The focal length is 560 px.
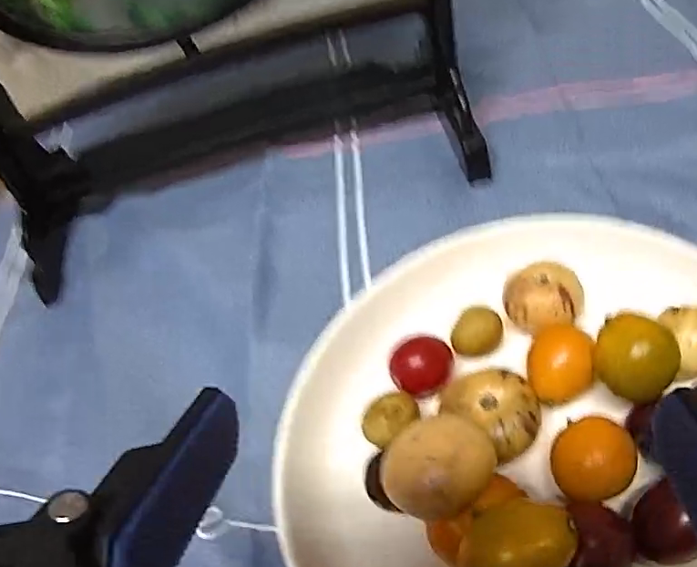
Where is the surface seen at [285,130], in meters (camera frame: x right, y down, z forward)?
(-0.048, -0.111, 0.400)

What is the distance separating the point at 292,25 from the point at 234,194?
130mm

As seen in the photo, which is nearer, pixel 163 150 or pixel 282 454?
pixel 282 454

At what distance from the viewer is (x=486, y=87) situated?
0.41 m

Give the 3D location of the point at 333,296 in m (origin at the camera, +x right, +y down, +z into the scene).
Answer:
(-0.009, 0.008, 0.331)

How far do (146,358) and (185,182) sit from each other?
16.0cm

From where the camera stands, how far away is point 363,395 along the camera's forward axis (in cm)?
27.1

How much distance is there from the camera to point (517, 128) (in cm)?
38.0

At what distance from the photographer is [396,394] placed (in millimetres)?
252

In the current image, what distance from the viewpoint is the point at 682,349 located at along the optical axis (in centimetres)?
22.1

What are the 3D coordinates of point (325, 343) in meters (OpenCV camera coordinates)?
(-0.011, 0.029, 0.273)

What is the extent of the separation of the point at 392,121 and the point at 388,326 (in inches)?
7.99

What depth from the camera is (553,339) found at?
239mm

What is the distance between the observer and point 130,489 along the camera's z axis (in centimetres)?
8.4

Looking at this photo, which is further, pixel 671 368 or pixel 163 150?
pixel 163 150

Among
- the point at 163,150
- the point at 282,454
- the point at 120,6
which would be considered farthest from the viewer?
the point at 163,150

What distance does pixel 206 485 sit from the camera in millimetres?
103

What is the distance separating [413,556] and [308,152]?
0.30 meters

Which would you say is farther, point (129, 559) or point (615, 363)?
point (615, 363)

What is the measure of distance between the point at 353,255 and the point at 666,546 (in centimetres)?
24.2

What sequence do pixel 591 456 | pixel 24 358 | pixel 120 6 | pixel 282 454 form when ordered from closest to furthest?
pixel 591 456
pixel 282 454
pixel 120 6
pixel 24 358

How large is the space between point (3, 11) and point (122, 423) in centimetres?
27.5

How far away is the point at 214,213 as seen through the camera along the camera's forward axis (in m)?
0.40
